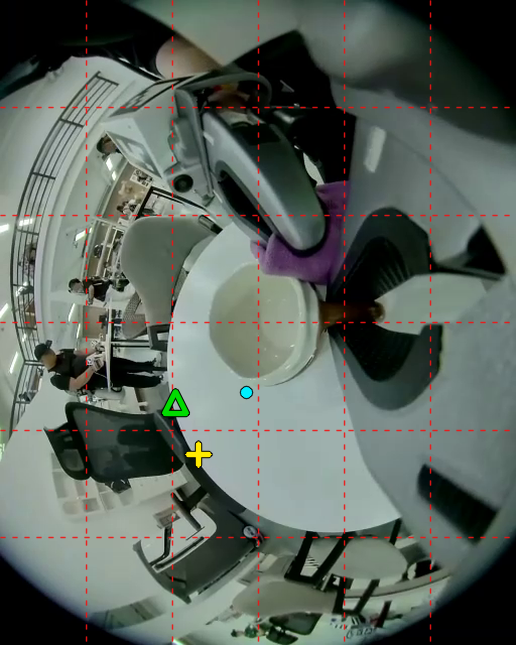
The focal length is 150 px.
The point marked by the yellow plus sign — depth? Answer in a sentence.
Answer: It's roughly 23.5cm from the lens.
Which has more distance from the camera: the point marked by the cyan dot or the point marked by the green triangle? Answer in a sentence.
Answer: It's the point marked by the green triangle.
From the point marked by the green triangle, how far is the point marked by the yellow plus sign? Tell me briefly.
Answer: 11.7cm
